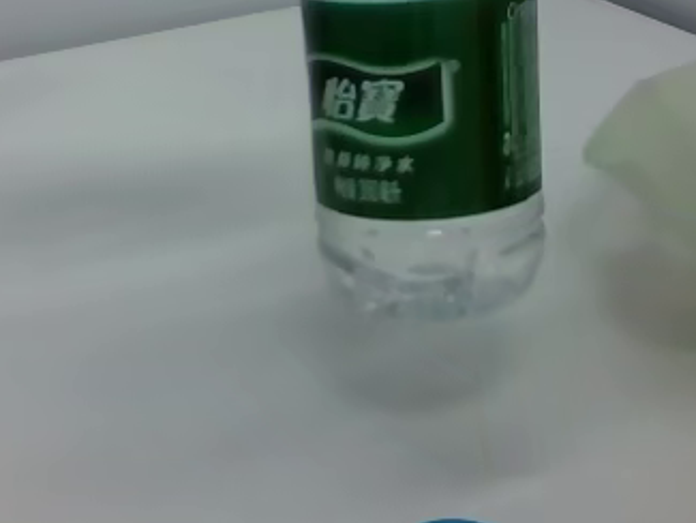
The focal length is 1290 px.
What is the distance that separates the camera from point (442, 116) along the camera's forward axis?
297mm

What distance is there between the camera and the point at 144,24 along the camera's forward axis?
78.2 cm

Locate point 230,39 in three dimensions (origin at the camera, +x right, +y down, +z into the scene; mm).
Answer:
(-69, -129, 750)

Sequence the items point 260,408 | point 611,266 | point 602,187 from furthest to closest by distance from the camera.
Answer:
point 602,187 → point 611,266 → point 260,408

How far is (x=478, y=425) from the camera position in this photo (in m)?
0.38

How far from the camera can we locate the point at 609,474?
354 millimetres

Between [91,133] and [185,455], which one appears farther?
[91,133]

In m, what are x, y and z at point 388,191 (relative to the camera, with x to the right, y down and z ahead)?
(0.010, -0.016, 0.306)

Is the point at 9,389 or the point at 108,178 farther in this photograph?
the point at 108,178

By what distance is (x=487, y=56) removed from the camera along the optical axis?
0.965 ft

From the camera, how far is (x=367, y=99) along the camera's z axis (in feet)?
0.98

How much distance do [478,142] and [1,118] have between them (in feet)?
1.35

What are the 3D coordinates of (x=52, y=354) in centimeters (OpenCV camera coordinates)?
(-9.8, 3.1, 43.7)

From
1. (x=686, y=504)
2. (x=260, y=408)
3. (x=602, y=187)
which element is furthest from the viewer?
(x=602, y=187)

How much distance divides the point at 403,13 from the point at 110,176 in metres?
0.31

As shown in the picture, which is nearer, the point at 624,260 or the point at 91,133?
the point at 624,260

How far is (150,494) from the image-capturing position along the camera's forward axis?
0.36 m

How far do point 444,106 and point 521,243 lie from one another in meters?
0.04

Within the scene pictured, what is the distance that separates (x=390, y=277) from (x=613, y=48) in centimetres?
40.5

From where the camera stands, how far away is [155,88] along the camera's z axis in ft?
2.23

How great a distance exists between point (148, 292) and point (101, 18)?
1.139 feet

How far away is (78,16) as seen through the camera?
0.77 meters

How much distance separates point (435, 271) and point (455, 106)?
4.1 cm
